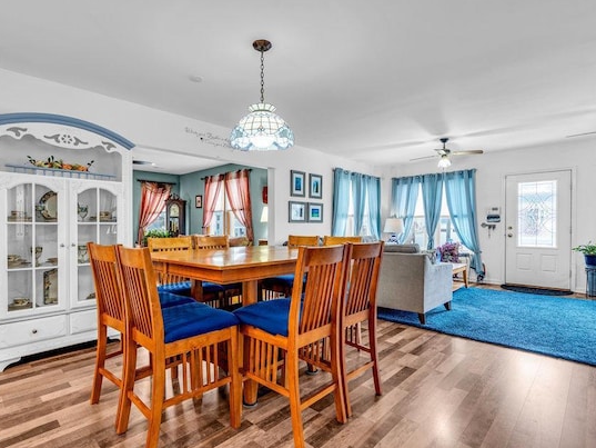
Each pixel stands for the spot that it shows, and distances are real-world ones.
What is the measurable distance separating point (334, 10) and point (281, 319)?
182 cm

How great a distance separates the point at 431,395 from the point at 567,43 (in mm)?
2606

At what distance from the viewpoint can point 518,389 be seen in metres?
2.31

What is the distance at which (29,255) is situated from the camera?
262 cm

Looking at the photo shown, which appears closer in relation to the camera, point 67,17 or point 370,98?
point 67,17

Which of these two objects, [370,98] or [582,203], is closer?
[370,98]

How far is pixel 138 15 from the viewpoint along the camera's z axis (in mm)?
2037

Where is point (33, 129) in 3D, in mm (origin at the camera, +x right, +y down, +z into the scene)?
(-2063, -736, 2538)

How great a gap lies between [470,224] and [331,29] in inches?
214

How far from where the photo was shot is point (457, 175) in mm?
6765

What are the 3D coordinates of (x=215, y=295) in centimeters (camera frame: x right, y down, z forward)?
(-70, 60, 284)

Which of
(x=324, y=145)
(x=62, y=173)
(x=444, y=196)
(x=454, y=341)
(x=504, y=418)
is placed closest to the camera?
(x=504, y=418)

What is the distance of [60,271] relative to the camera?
8.85 ft

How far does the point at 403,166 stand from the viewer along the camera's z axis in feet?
24.8

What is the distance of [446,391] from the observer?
2.26 metres

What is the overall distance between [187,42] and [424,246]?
6145 millimetres

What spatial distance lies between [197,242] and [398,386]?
208cm

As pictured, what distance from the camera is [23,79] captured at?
2.73 meters

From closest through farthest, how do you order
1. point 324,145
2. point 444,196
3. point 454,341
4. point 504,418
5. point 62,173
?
point 504,418 → point 62,173 → point 454,341 → point 324,145 → point 444,196

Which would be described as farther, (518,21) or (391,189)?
(391,189)

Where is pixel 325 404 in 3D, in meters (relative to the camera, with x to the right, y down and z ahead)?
(0.16, 1.07, 2.05)

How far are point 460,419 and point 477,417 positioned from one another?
0.11m

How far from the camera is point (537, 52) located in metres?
2.68
